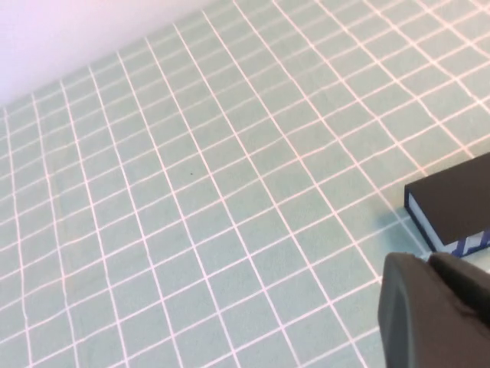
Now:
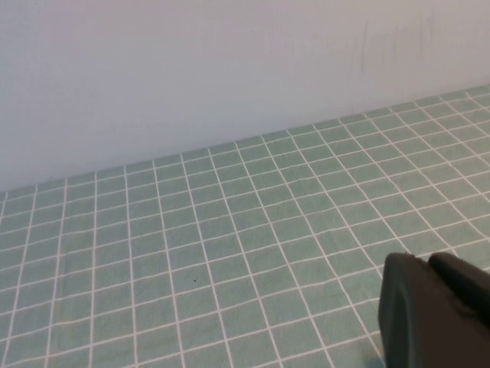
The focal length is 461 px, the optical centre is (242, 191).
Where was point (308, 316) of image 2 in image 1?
[314, 185]
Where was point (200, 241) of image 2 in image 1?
[188, 131]
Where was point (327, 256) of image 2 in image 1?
[323, 118]
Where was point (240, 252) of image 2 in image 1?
[232, 134]
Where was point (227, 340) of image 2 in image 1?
[235, 225]
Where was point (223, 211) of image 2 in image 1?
[206, 92]
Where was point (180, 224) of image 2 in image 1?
[163, 117]
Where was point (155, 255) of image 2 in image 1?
[145, 156]
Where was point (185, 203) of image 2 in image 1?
[164, 93]
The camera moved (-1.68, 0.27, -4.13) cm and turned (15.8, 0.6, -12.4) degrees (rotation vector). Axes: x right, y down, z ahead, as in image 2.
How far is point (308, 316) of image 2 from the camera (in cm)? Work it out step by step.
In image 1: (314, 185)
Lens distortion: small
Corrected for the turn = (314, 185) rotated by (-15.8, -0.6, 12.4) degrees = (297, 330)
Shift in y = 330 - 316 = 14 px
Pixels from centre = 330 - 191 = 139 px
Depth = (focal length * move down - pixels from centre * move ahead) / shift = (461 * 0.27 - 139 * (-4.13)) / 14 = (124.47 - (-574.07)) / 14 = 698.54 / 14 = 49.9 cm
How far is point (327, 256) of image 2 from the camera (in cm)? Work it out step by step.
In image 1: (323, 118)
Lens distortion: small
Corrected for the turn = (323, 118) rotated by (-15.8, -0.6, 12.4) degrees = (318, 264)
Shift in x = 318 - 327 = -9 px, too small to triangulate
Estimated depth ~ 57.1 cm
